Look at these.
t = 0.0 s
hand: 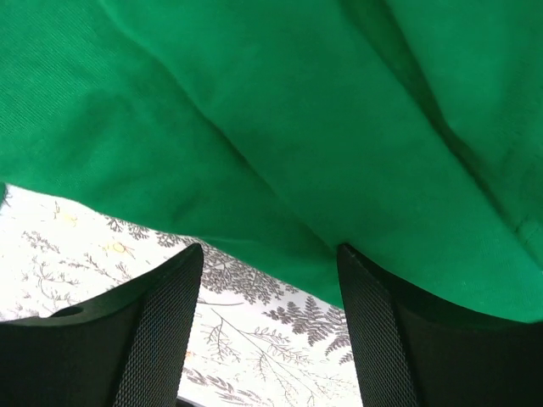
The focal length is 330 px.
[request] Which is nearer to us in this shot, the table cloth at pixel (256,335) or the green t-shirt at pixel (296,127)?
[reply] The green t-shirt
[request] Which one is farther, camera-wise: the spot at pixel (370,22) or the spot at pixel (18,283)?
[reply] The spot at pixel (18,283)
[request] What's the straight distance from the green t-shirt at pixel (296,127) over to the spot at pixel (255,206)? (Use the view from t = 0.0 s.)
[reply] 3.9 cm
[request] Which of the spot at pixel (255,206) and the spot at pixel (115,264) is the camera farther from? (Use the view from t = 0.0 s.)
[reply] The spot at pixel (115,264)
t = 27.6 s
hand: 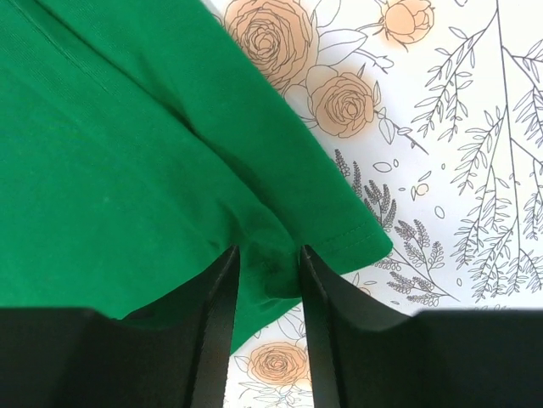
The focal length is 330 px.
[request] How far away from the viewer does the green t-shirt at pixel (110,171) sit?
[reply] 15.5 cm
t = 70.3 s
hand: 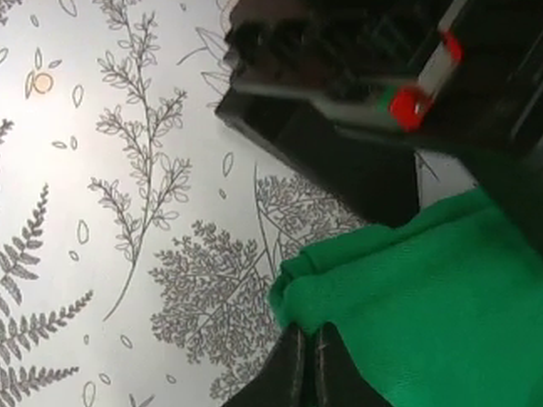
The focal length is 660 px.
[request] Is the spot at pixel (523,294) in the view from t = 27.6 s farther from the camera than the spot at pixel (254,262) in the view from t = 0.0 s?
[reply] Yes
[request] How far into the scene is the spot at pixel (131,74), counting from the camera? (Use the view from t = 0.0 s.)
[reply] 10.8 cm
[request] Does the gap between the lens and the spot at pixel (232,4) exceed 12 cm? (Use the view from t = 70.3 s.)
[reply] Yes
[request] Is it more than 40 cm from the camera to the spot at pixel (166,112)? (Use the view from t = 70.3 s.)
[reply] No
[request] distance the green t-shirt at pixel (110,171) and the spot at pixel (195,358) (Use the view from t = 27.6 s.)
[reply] 12.0 cm
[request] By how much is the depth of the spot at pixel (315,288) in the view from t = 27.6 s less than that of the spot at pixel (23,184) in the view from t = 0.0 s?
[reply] 4.1 cm
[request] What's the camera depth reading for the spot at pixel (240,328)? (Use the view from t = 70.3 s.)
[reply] 24.0 cm
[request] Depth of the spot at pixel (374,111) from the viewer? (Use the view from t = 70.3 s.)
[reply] 13.1 cm
